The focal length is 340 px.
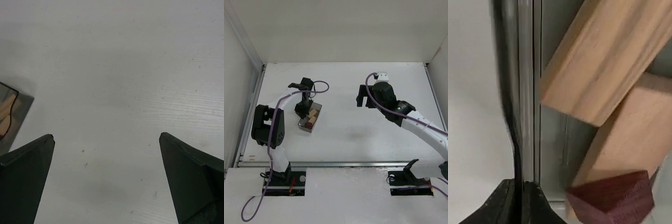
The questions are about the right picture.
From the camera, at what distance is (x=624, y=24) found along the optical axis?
0.396 ft

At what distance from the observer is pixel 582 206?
164 millimetres

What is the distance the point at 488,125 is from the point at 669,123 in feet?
0.289

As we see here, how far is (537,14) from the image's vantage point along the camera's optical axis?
143 millimetres

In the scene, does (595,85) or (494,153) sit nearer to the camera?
(595,85)

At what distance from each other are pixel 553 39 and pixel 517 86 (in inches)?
1.16

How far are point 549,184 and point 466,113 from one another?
65mm

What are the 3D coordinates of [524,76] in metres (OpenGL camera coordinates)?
(-0.017, 0.016, -0.160)

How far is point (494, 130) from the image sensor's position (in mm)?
181

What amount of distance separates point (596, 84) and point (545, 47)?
3.1 centimetres

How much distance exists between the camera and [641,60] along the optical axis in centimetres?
12.8

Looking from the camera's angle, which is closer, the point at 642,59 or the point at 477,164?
the point at 642,59

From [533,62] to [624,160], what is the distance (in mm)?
60

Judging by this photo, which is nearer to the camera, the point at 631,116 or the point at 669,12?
the point at 669,12

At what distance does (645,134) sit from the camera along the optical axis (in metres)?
0.149

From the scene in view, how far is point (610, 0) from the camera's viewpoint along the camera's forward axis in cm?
11.7

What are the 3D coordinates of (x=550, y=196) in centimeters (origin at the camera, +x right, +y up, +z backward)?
(-0.6, -5.2, -20.7)

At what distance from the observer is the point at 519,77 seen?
0.160 m

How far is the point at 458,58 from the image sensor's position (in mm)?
156

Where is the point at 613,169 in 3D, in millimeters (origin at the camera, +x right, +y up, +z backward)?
(25, -27, -160)

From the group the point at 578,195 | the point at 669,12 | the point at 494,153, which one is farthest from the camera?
the point at 494,153

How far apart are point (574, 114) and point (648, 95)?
30 mm

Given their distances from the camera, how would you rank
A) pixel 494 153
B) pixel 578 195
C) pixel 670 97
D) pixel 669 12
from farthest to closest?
pixel 494 153 → pixel 578 195 → pixel 670 97 → pixel 669 12
